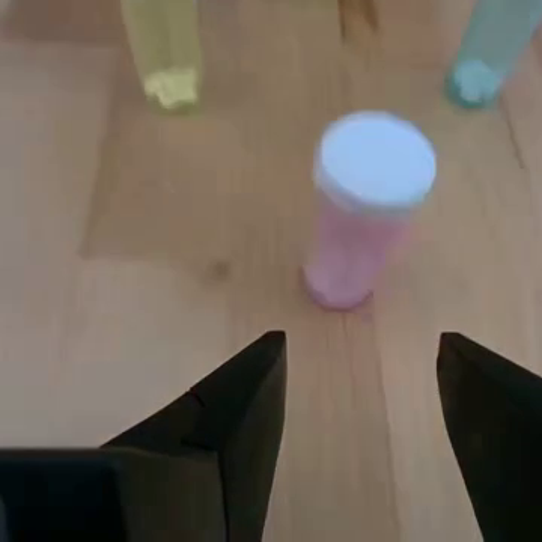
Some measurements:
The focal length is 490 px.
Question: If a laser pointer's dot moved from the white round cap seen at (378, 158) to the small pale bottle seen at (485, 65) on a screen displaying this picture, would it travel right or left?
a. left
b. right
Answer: b

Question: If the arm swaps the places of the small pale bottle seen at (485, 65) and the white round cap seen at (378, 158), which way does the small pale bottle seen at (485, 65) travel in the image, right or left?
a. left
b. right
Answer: a

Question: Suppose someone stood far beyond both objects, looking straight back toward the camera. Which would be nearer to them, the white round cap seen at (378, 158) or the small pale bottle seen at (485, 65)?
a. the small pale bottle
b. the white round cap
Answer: a

